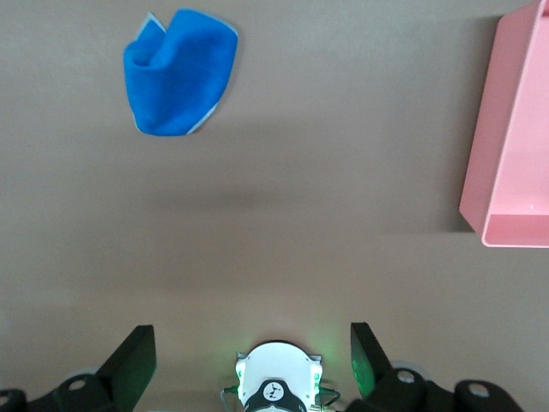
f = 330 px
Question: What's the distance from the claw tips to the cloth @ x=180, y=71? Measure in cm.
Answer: 41 centimetres.

